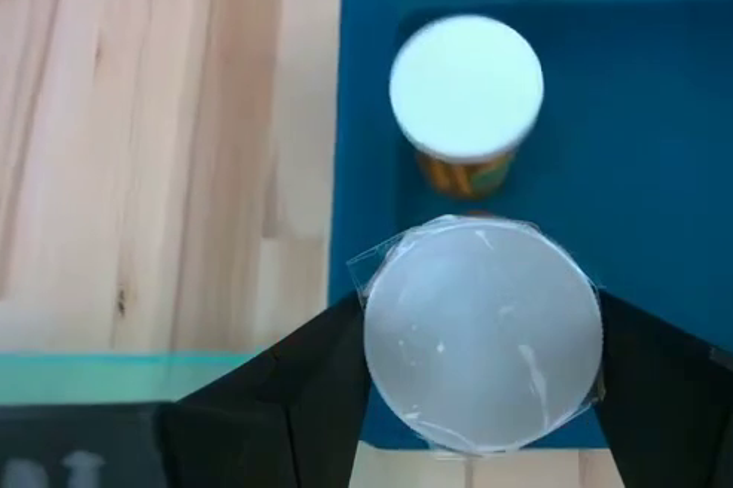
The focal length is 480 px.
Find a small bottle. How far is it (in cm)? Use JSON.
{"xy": [482, 332], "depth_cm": 8.9}
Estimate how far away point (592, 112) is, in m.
0.211
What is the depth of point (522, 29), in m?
0.220
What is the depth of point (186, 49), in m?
0.225
